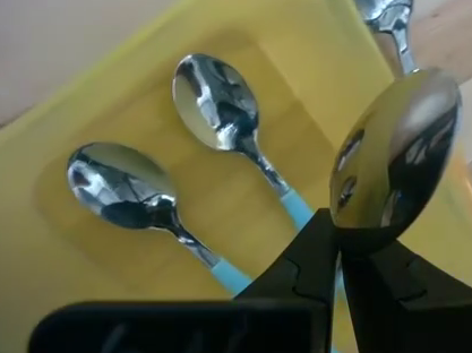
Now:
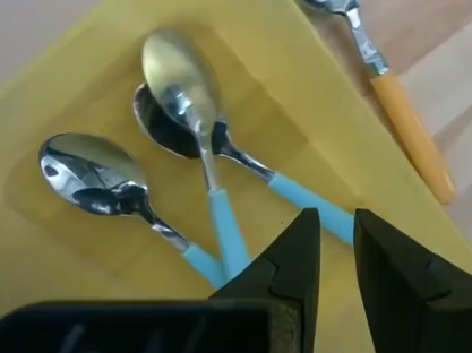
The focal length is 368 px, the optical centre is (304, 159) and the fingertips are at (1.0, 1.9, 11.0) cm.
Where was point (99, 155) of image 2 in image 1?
[131, 167]
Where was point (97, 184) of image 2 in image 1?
[129, 197]
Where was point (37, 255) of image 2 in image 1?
[58, 264]
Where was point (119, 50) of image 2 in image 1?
[157, 64]
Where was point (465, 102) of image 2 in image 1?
out of view
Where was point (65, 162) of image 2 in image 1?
[100, 172]
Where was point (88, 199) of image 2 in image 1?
[119, 212]
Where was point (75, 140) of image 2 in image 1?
[109, 150]
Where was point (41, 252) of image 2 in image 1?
[62, 262]
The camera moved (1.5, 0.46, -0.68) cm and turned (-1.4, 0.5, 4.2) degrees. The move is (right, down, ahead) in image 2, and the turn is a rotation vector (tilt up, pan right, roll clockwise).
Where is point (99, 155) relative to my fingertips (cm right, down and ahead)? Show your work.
Same point in image 1: (131, 167)
Lens distortion: small
Corrected for the turn = (131, 167) rotated by (1.4, -0.5, -4.2) degrees = (128, 171)
Parallax in x = 128 - 99 = 29 px
Pixels from centre = 128 - 304 = -176 px
Depth = (focal length · move right - pixels from centre · move ahead) / parallax = (368 · 1.5 - (-176) · (-0.68)) / 29 = (552 - 119.68) / 29 = 432.32 / 29 = 14.9 cm
Right of the camera = (x - centre x) · depth / focal length = (99 - 304) · 14.9 / 368 = -8.3 cm
Down from the camera = (y - centre y) · depth / focal length = (155 - 159) · 14.9 / 368 = -0.2 cm
From the fingertips = (right, down, depth) - fingertips = (-8.3, -0.2, 14.9) - (1.0, 1.9, 11.0) = (-9.3, -2.1, 3.9) cm
Would the fingertips close on that exact spot? no
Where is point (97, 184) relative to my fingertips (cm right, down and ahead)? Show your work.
Same point in image 1: (129, 197)
Lens distortion: small
Corrected for the turn = (129, 197) rotated by (1.4, -0.5, -4.2) degrees = (128, 201)
Parallax in x = 128 - 97 = 31 px
Pixels from centre = 128 - 304 = -176 px
Depth = (focal length · move right - pixels from centre · move ahead) / parallax = (368 · 1.5 - (-176) · (-0.68)) / 31 = (552 - 119.68) / 31 = 432.32 / 31 = 13.9 cm
Right of the camera = (x - centre x) · depth / focal length = (97 - 304) · 13.9 / 368 = -7.8 cm
Down from the camera = (y - centre y) · depth / focal length = (184 - 159) · 13.9 / 368 = 0.9 cm
From the fingertips = (right, down, depth) - fingertips = (-7.8, 0.9, 13.9) - (1.0, 1.9, 11.0) = (-8.8, -1.0, 2.9) cm
Would the fingertips close on that exact spot? no
